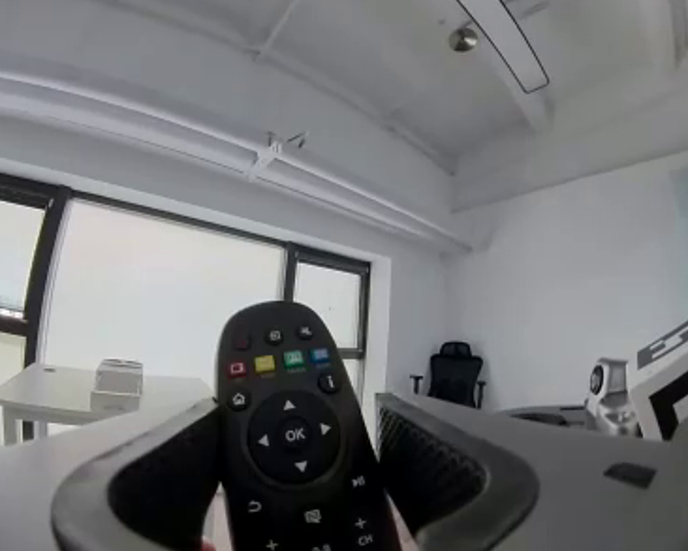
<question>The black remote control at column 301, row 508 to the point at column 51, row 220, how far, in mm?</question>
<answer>1995 millimeters.</answer>
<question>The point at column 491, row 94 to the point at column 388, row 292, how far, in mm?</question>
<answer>2162 millimeters.</answer>
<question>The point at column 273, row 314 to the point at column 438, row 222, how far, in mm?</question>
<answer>2439 millimeters.</answer>
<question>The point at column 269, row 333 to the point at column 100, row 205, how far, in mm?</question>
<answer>1993 millimeters.</answer>
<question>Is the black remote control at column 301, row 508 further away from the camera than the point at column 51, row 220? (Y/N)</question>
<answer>N.</answer>
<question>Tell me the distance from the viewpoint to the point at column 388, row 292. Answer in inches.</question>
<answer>101.3 inches.</answer>
